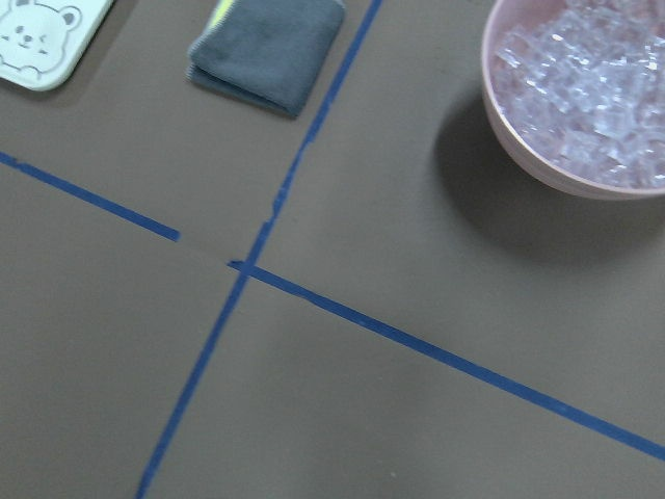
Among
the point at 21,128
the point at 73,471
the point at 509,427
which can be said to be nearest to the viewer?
the point at 509,427

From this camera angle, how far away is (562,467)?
14.39 inches

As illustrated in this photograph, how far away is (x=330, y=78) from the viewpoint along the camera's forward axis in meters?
0.460

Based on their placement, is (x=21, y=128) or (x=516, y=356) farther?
(x=21, y=128)

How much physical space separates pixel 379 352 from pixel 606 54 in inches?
12.15

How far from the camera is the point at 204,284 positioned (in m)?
0.433

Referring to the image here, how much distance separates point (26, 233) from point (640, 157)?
54.9cm

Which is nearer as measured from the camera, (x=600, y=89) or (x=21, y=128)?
(x=600, y=89)

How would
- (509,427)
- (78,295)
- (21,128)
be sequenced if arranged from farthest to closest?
(21,128) → (78,295) → (509,427)

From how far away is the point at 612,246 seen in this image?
0.397 m

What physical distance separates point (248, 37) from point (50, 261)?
28.7 centimetres

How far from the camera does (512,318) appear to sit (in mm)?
394

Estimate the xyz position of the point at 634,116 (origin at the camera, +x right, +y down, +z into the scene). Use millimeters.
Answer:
(238, -104, 379)

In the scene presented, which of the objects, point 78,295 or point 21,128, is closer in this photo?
point 78,295

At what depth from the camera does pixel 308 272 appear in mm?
424

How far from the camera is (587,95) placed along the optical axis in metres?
0.387

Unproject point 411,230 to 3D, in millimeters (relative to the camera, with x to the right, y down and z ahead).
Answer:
(68, -15, 421)

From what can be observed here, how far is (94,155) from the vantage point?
0.479 metres

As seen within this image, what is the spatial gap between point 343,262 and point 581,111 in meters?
0.230

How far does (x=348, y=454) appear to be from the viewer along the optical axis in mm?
386

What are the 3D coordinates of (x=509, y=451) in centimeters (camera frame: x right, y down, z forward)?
(13.6, 15.8, 37.2)

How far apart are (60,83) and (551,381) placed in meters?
0.548

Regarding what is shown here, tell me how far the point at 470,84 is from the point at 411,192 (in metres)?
0.119
